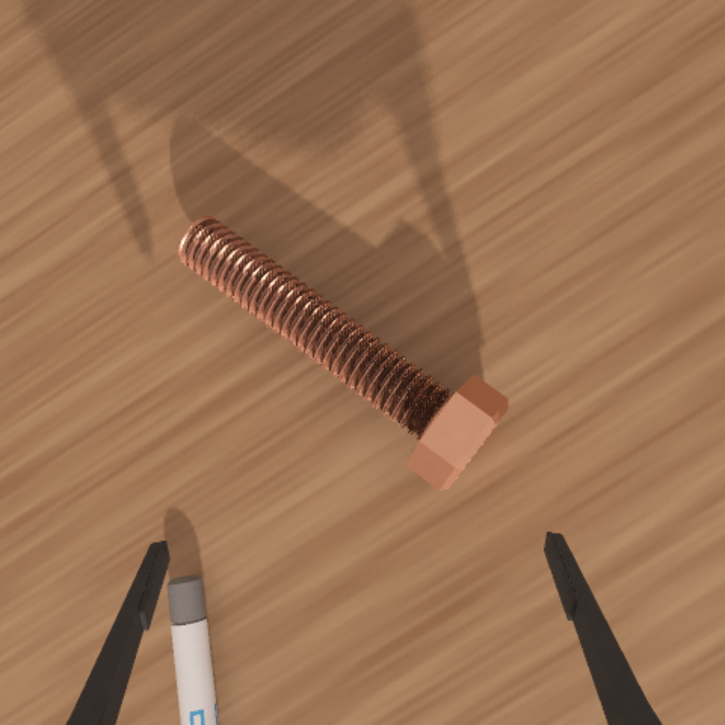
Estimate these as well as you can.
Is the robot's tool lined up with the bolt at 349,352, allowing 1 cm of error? no
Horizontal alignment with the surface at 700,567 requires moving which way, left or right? Aligning the TCP with the surface at 700,567 requires a shift to the right.
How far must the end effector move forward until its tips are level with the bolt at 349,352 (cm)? For the fingertips to be even with the bolt at 349,352, the arm must advance 3.9 cm.
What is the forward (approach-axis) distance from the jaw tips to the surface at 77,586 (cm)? Only counting the approach direction, the surface at 77,586 is forward of the fingertip plane by 2.8 cm.
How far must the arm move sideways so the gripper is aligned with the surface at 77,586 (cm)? To be in line with the surface at 77,586, the fingertips should slide 8.0 cm left.
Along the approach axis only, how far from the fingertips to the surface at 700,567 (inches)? Looking down the gripper's axis, the fingertips are behind the surface at 700,567 by 0.4 in.
